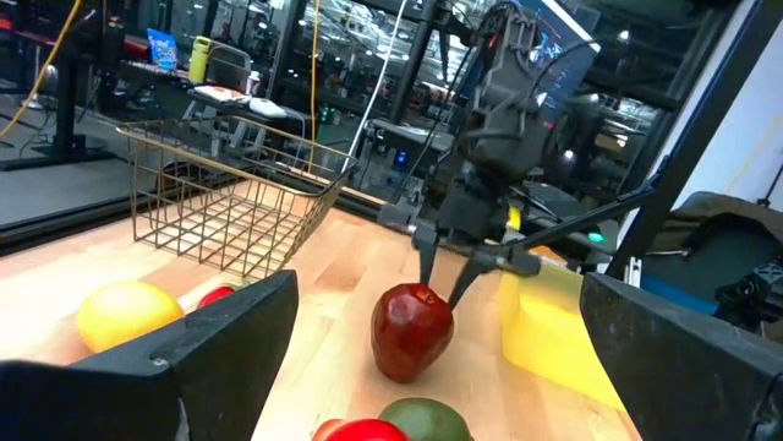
What is the current distance between the fingertips and the apple?
1: 0.24 metres 2: 0.35 metres
1: 0.24 metres
